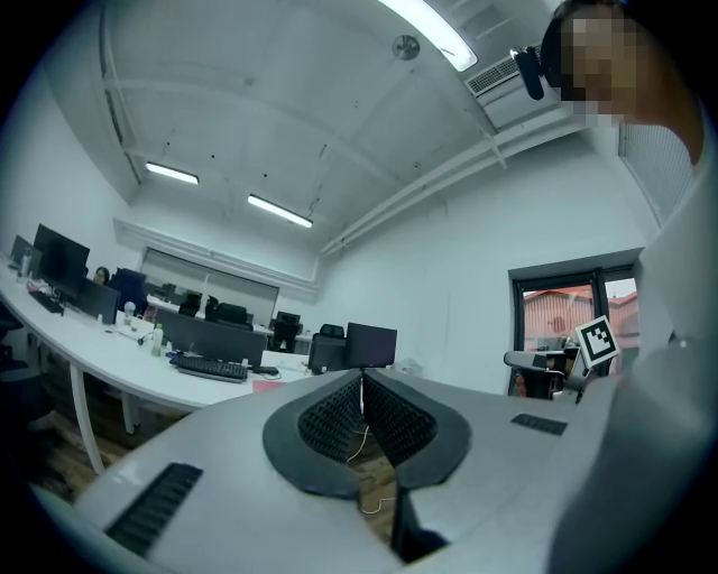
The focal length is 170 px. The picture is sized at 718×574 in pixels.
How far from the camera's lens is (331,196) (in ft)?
9.623

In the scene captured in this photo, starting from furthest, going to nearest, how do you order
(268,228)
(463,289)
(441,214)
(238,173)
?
(268,228) → (238,173) → (441,214) → (463,289)

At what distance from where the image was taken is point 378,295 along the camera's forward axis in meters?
2.479

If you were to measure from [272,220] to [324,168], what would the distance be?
2131 millimetres

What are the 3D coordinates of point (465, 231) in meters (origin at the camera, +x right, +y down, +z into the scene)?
(1.113, -0.578, 1.589)

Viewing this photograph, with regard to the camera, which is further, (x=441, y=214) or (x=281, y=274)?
(x=281, y=274)

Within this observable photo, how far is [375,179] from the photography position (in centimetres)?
244.4

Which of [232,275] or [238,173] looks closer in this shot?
[238,173]

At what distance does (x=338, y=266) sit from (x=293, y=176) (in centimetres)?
216.3

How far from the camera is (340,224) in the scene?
3.600 m

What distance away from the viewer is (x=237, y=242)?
132.34 inches

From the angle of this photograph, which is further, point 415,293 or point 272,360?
point 415,293

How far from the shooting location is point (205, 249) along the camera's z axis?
262.7 centimetres

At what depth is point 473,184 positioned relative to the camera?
159.5 centimetres

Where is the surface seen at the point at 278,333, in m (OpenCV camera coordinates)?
(-1.615, 0.952, 3.066)

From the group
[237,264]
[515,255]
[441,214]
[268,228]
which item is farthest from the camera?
[268,228]

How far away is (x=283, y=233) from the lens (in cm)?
400.8

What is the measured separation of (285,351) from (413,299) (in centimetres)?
270.4

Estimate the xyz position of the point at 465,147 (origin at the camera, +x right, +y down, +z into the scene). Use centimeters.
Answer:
(131.8, -175.1, 157.1)

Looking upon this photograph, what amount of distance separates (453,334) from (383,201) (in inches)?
99.05

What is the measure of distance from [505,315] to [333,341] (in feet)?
6.639

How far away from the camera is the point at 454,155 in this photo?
1723mm

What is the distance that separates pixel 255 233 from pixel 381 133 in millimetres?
3474
